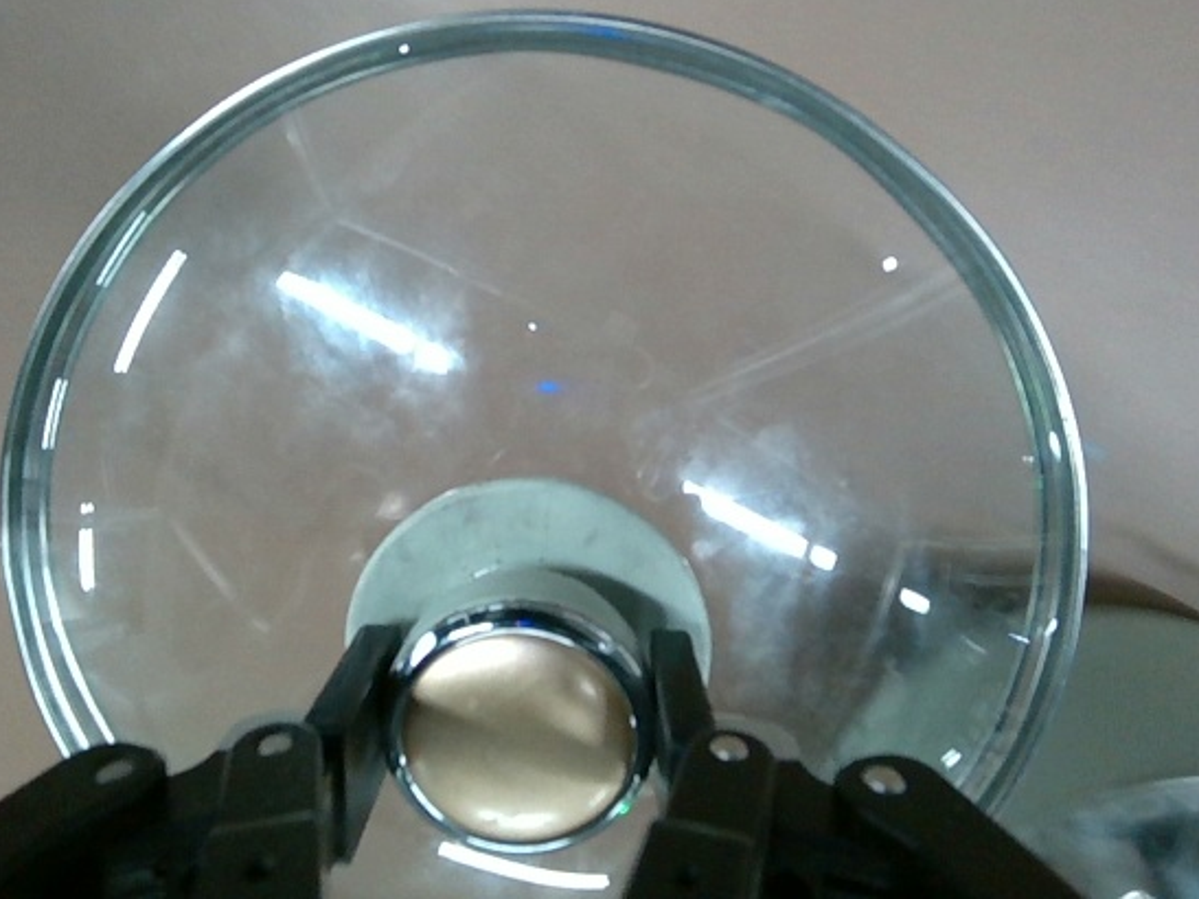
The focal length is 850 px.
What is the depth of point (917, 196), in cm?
16.8
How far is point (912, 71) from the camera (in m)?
0.365
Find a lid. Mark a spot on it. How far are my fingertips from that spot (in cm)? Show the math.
Where the fingertips would meet: at (523, 703), depth ≈ 16.4 cm
Lid: at (741, 362), depth ≈ 30.8 cm
Forward = object depth - fingertip depth = 30.8 - 16.4 = 14.4 cm
Right of the fingertips ≈ 7.0 cm
Down from the fingertips ≈ -6.9 cm
Distance = √(forward² + right² + down²) = √(14.4² + 7.0² + (-6.9)²) = 17.4 cm
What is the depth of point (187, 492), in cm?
21.4
